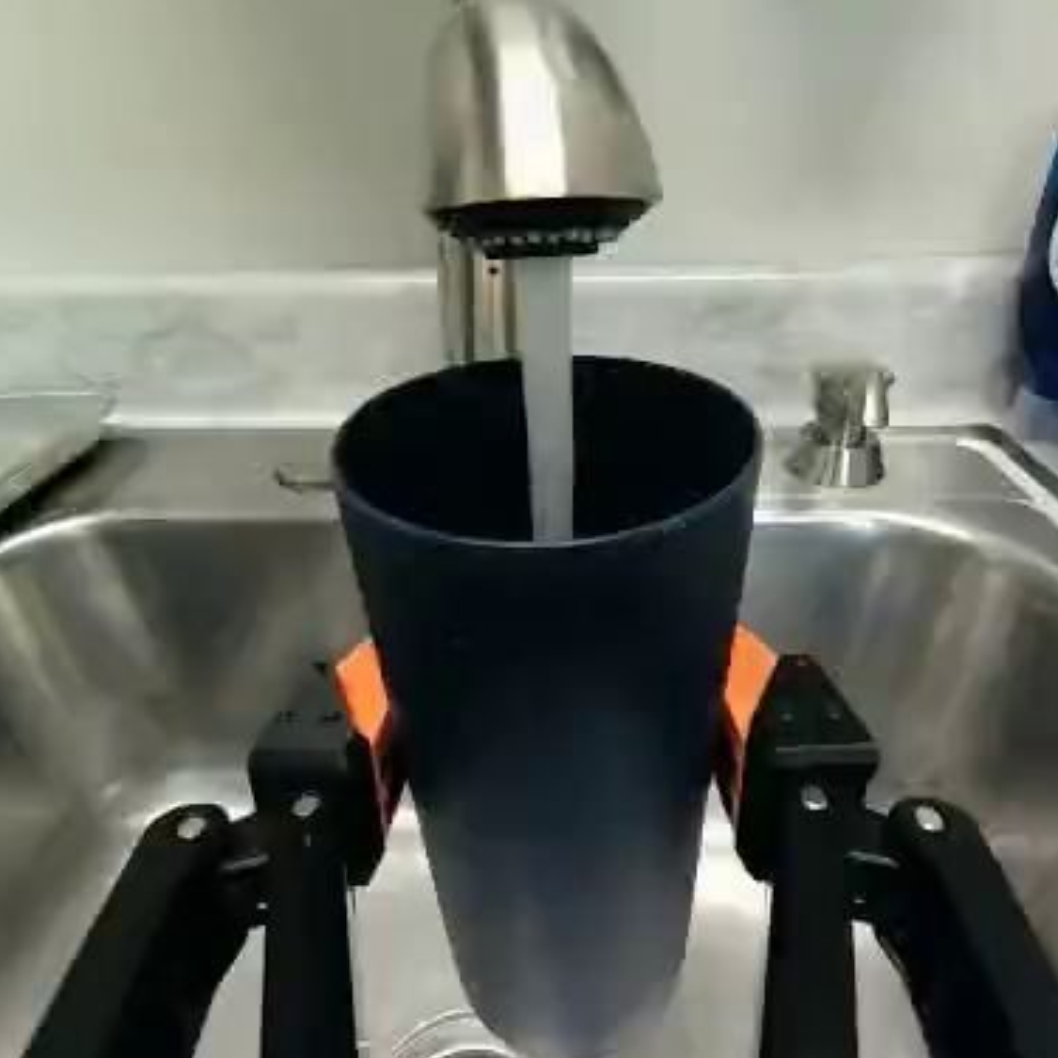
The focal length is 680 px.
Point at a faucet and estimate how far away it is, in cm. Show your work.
Position in the image: (839, 444)
Opposite edges: (831, 483), (845, 365)
Size in pixels = √((845 - 831)² + (483 - 365)²) = 119 px
True size ≈ 6.3 cm
Depth = focal length · true size / size in pixels = 680 · 6.3 / 119 = 36.0 cm
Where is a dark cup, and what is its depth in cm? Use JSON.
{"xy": [557, 670], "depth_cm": 9.3}
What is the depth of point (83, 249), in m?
0.438
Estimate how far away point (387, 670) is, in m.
0.111
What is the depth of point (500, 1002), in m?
0.143
